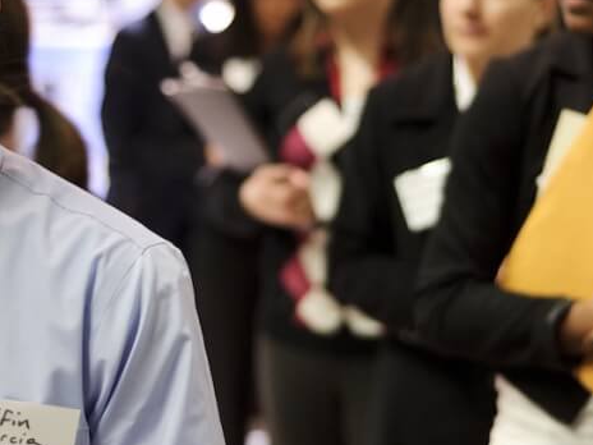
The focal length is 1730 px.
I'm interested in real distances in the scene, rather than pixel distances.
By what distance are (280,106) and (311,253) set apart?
0.36 meters

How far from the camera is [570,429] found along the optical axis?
217cm

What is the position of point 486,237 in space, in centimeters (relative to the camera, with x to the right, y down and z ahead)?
(25, 2, 231)

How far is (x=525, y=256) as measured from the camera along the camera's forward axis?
89.1 inches

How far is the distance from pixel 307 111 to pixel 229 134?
31 centimetres

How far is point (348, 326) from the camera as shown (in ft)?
10.8

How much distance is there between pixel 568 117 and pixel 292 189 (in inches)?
49.1

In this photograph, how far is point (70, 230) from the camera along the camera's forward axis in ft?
5.24

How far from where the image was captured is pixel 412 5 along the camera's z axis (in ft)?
11.5

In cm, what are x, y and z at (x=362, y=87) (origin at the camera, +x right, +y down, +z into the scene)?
(13, -27, 342)

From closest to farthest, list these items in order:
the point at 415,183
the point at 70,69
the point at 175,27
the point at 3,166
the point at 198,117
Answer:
the point at 3,166 → the point at 415,183 → the point at 198,117 → the point at 175,27 → the point at 70,69

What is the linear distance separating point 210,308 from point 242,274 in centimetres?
13

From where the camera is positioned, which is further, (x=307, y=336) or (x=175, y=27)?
(x=175, y=27)

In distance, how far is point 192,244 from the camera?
4.82 m

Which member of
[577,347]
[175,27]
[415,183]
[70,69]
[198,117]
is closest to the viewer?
[577,347]

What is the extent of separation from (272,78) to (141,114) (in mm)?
1504

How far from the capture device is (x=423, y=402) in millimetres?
2876

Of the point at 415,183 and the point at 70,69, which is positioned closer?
the point at 415,183

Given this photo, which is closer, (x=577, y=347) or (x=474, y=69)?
(x=577, y=347)

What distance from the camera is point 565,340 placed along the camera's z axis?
2.17 m

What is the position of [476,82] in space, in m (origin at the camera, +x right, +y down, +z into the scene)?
(0.31, -0.24, 3.03)

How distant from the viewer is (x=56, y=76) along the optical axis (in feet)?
27.0

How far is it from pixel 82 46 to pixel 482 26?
551cm
